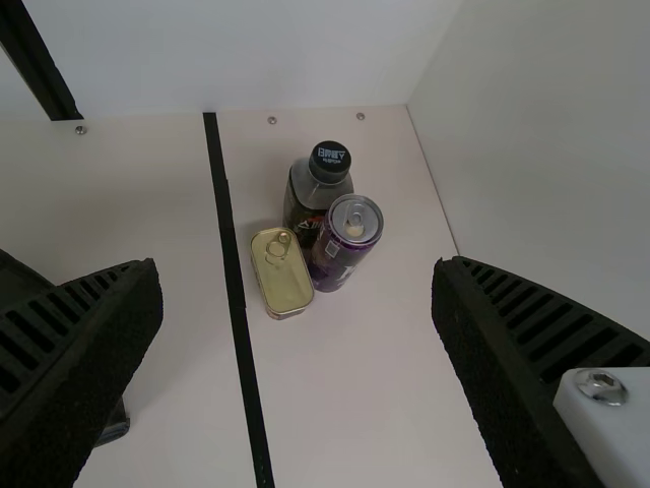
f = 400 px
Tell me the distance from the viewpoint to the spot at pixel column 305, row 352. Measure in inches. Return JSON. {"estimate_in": 18.6}
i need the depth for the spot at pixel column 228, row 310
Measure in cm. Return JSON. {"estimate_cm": 47.3}
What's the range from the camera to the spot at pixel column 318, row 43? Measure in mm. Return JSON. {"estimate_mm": 508}
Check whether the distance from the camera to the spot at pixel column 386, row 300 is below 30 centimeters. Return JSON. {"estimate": false}
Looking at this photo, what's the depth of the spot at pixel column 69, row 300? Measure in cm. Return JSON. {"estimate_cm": 8.3}
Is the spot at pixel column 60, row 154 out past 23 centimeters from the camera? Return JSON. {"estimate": true}
